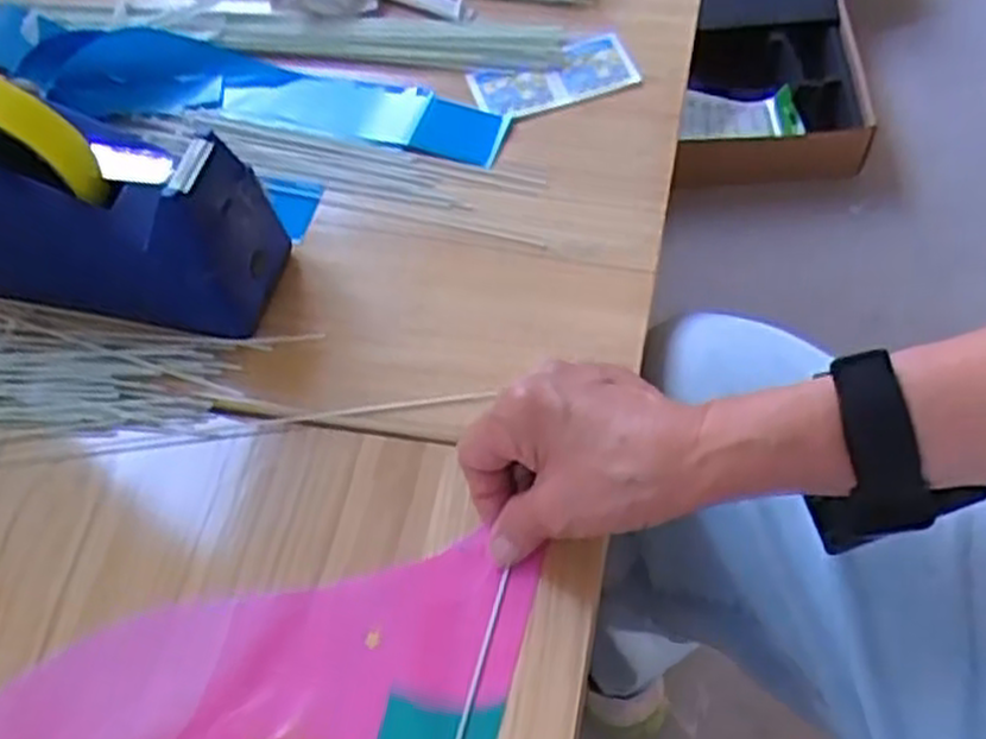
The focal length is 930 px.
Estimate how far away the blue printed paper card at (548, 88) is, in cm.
57.8
